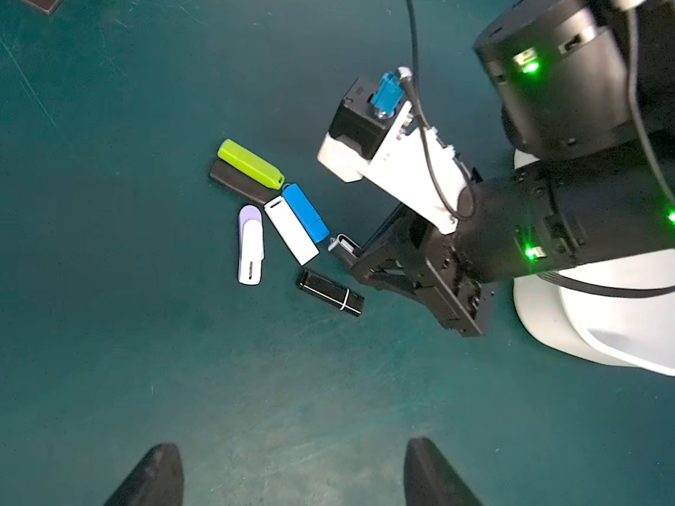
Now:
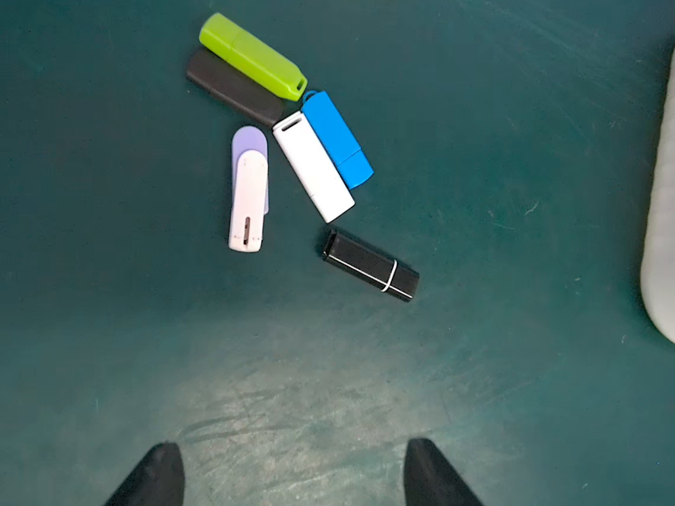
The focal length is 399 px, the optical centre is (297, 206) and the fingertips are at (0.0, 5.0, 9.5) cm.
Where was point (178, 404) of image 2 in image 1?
[205, 390]
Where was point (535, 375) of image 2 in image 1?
[450, 368]
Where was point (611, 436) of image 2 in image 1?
[510, 413]
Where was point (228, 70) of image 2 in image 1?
[235, 172]
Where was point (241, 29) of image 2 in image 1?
[243, 148]
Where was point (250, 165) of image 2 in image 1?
[251, 229]
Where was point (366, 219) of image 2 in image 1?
[327, 263]
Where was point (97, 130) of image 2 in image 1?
[152, 209]
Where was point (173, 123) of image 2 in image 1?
[200, 204]
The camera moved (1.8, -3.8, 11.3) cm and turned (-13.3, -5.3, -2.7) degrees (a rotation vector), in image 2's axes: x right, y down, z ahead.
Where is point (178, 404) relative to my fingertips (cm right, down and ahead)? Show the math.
Match in image 1: (205, 390)
Lens distortion: small
Without the rotation = (205, 390) rotated by (13.3, 5.3, 2.7) degrees = (243, 282)
Parallax in y = 282 - 404 = -122 px
Pixels from centre = 282 - 206 = 76 px
Depth = (focal length * move down - pixels from centre * move ahead) / parallax = (399 * (-3.8) - 76 * 11.3) / (-122) = (-1516.2 - 858.8) / (-122) = -2375 / (-122) = 19.5 cm
Right of the camera: about -5.8 cm
Down from the camera: about 9.0 cm
Offset = (right, down, depth) - fingertips = (-5.8, 9.0, 19.5) - (0.0, 5.0, 9.5) = (-5.8, 4.0, 10.0) cm
If I closed now, would that point be between the fingertips? no
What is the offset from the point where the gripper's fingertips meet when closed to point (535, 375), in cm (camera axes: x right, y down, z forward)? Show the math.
Match in image 1: (450, 368)
Lens distortion: small
Without the rotation = (450, 368) rotated by (13.3, 5.3, 2.7) degrees = (477, 279)
Parallax in y = 279 - 375 = -96 px
Pixels from centre = 279 - 206 = 73 px
Depth = (focal length * move down - pixels from centre * move ahead) / parallax = (399 * (-3.8) - 73 * 11.3) / (-96) = (-1516.2 - 824.9) / (-96) = -2341.1 / (-96) = 24.4 cm
Right of the camera: about 14.6 cm
Down from the camera: about 9.7 cm
Offset = (right, down, depth) - fingertips = (14.6, 9.7, 24.4) - (0.0, 5.0, 9.5) = (14.6, 4.7, 14.9) cm
If I closed now, would that point be between the fingertips? no
